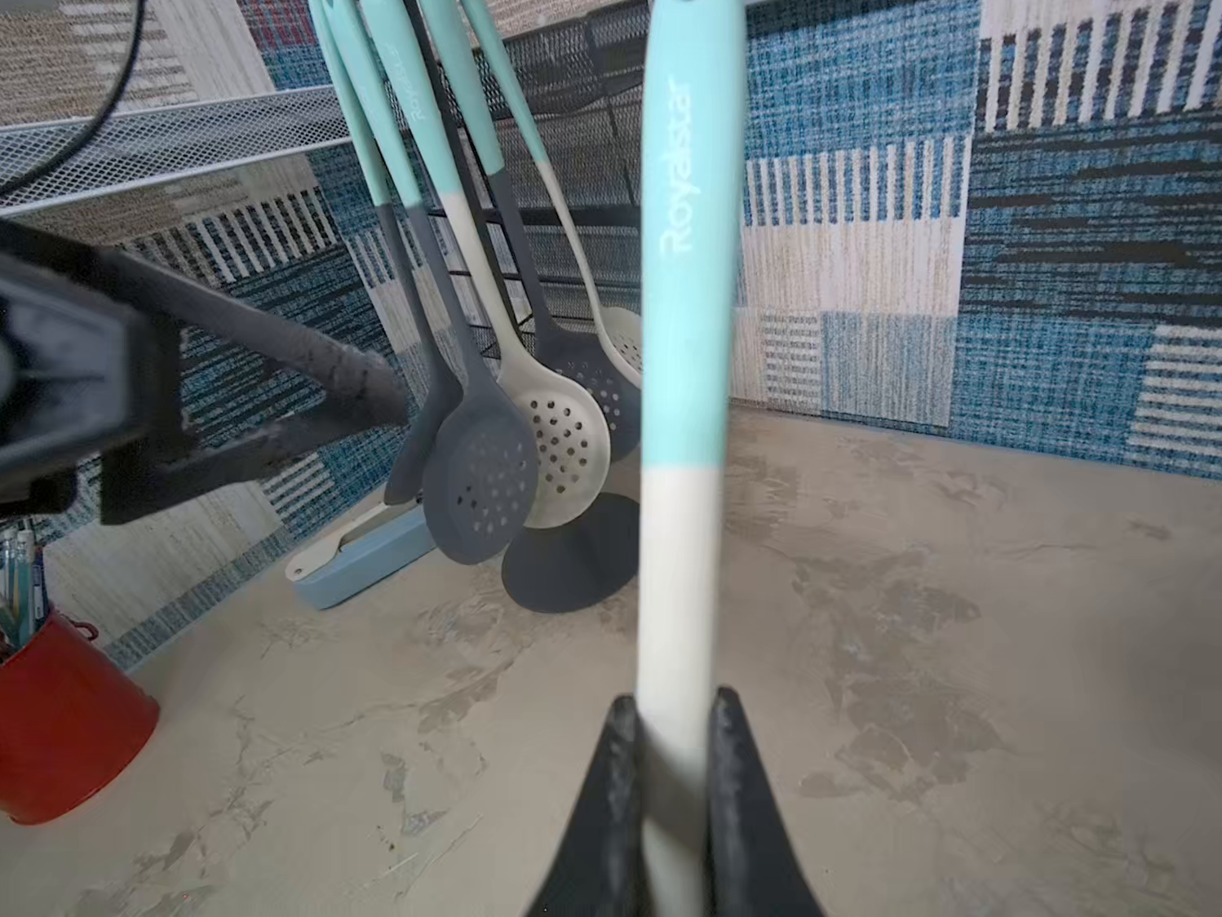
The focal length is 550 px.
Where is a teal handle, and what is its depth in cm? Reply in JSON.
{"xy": [692, 106], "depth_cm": 7.4}
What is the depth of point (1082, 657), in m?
0.344
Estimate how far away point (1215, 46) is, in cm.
34.7
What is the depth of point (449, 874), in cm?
31.4
